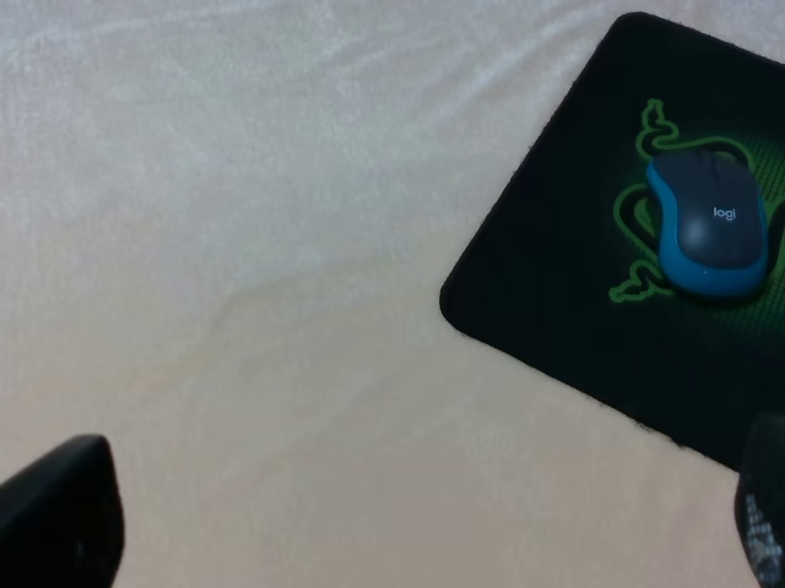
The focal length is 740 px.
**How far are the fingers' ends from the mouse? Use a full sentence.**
The distance separating the mouse from the fingertips is 30.2 centimetres.

